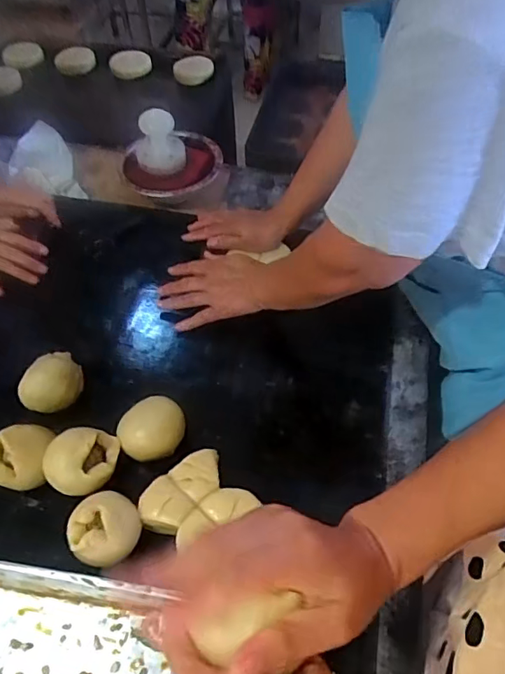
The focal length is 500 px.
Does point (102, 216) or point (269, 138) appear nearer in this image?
point (102, 216)

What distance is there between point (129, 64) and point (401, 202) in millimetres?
1082

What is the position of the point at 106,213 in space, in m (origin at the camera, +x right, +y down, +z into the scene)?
(-0.254, -0.215, 0.872)

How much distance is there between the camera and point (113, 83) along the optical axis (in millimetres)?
1146

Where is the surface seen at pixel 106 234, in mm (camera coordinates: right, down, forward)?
(-249, -175, 859)

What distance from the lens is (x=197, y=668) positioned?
262mm

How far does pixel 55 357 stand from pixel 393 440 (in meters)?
0.445

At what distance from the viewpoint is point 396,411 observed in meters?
0.665

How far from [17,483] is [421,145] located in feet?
1.746

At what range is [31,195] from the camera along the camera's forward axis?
824 millimetres

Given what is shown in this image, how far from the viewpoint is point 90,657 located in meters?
0.495

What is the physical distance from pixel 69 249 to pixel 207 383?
0.340 m

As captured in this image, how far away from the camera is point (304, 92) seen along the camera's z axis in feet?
3.815

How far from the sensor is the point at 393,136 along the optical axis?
1.153ft

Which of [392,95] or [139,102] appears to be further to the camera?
[139,102]

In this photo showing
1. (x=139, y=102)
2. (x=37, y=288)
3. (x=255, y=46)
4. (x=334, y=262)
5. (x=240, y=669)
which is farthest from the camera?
(x=255, y=46)

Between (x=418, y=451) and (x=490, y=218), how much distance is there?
34.6cm

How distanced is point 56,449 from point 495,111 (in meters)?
0.523

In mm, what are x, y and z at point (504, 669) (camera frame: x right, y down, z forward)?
(149, 197, 292)

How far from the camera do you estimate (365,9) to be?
19.30 inches

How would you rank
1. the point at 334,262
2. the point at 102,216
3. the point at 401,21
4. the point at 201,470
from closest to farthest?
1. the point at 401,21
2. the point at 334,262
3. the point at 201,470
4. the point at 102,216

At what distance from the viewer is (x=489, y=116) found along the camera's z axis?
1.035 feet

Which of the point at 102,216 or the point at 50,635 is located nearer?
the point at 50,635
